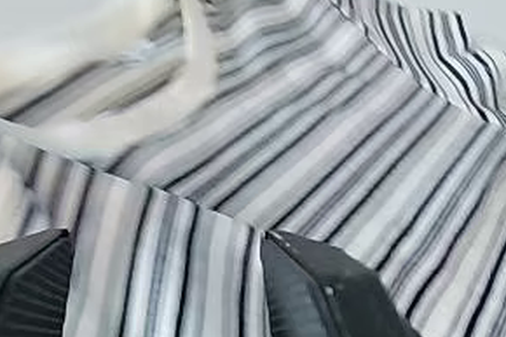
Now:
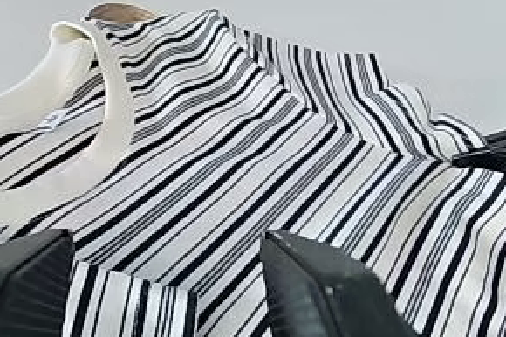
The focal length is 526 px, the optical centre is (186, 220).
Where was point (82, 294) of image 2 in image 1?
[191, 232]
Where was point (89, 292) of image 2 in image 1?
[196, 231]
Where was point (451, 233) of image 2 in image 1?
out of view
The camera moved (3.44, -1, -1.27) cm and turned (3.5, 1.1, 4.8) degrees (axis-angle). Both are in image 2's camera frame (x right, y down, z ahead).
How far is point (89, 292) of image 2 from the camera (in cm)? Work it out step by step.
In image 1: (196, 231)
Lens distortion: small
Corrected for the turn = (196, 231) rotated by (-3.5, -1.1, -4.8) degrees = (188, 263)
Disparity in x = 188 - 89 = 99 px
Pixels from centre = 188 - 186 = 2 px
Depth = (focal length * move right - pixels from centre * move ahead) / disparity = (526 * 3.44 - 2 * (-1.27)) / 99 = (1809.44 - (-2.54)) / 99 = 1811.98 / 99 = 18.3 cm
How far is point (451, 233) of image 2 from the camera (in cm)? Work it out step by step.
In image 1: out of view, so can't triangulate
Estimated depth: about 26.1 cm
